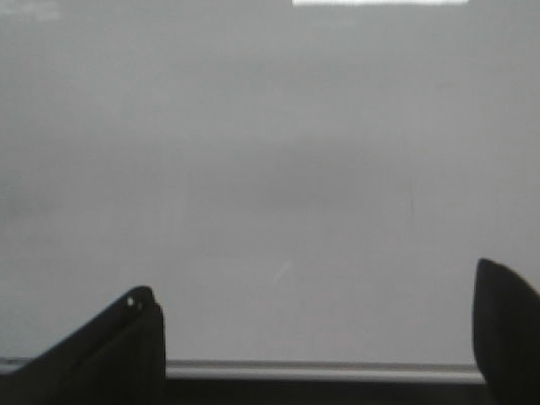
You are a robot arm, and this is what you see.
Q1. Compute the distance along the gripper's forward axis from the finger tips to the whiteboard at (315, 133). Tell me briefly.
A1. About 271 millimeters.

Q2. My fingers vs the whiteboard at (315, 133): how far apart, left to right? Tell me briefly.
A2. Around 2 millimeters to the left.

